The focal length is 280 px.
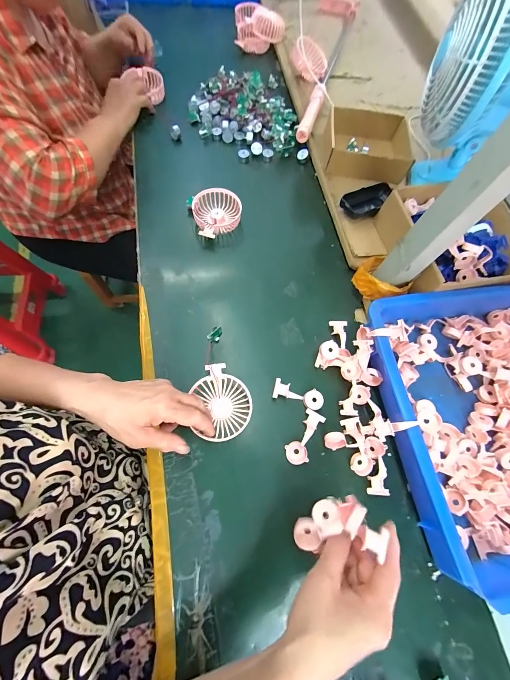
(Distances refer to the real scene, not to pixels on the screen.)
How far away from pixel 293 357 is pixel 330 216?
298mm

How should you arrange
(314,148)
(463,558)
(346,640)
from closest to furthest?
(346,640), (463,558), (314,148)

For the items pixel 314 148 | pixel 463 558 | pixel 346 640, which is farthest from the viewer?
pixel 314 148

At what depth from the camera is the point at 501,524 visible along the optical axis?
13.72 inches

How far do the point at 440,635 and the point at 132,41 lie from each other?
1.15 metres

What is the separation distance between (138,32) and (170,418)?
82.0cm

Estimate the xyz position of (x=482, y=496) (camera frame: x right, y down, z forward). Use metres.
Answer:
(0.283, 0.194, 0.342)

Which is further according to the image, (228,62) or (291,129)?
(228,62)

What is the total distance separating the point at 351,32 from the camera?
30.49 inches

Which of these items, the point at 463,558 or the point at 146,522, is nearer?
the point at 463,558

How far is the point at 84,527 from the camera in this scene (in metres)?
0.25

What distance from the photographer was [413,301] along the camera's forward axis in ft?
1.35

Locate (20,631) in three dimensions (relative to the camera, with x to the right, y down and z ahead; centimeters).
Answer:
(-16.1, 20.0, 18.9)

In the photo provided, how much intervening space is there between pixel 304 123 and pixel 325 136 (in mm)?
59

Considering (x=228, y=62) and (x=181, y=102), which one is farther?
(x=228, y=62)

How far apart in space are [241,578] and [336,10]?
1310 millimetres

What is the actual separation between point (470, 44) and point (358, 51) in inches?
22.08

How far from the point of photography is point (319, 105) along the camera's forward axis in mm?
598

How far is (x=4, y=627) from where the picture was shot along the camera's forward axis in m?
0.18

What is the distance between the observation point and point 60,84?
57.0 centimetres

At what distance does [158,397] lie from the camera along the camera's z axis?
0.32 m

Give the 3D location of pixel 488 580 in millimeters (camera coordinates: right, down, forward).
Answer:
(264, 272, 312)

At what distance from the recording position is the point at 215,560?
34.2cm
